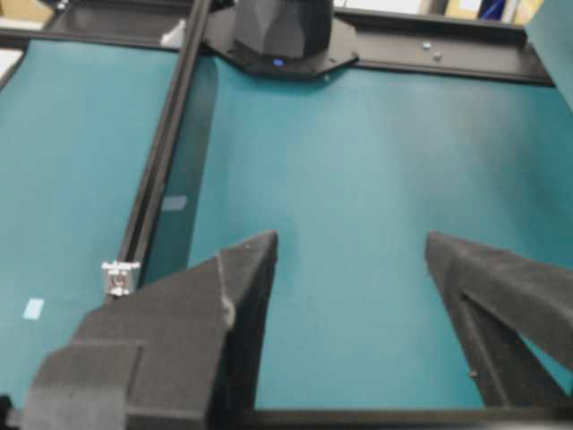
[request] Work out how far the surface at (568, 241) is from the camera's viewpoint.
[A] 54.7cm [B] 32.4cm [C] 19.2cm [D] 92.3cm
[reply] A
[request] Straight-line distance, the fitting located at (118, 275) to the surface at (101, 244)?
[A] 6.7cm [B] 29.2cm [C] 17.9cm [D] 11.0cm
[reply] D
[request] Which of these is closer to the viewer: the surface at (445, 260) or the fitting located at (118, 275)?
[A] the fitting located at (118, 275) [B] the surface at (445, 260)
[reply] B
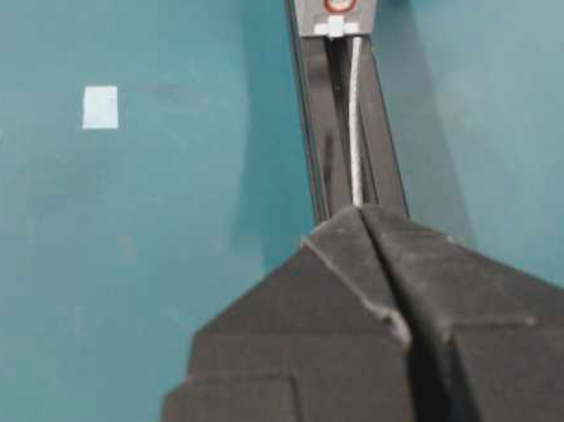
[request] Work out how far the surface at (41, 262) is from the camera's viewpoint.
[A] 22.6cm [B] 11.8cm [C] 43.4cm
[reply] A
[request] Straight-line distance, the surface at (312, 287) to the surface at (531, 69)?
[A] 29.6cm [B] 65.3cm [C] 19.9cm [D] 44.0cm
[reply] C
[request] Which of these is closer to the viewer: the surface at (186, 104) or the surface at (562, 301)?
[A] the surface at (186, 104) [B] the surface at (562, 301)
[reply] B
